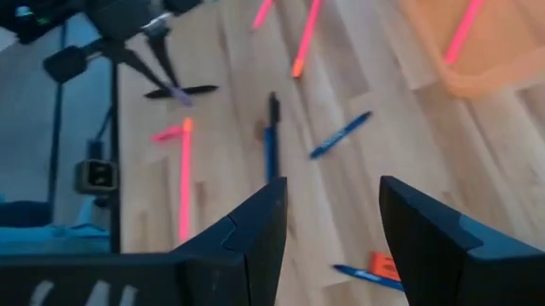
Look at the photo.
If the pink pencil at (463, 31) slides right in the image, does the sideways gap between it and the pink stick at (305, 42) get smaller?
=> no
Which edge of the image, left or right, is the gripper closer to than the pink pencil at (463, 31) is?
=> left
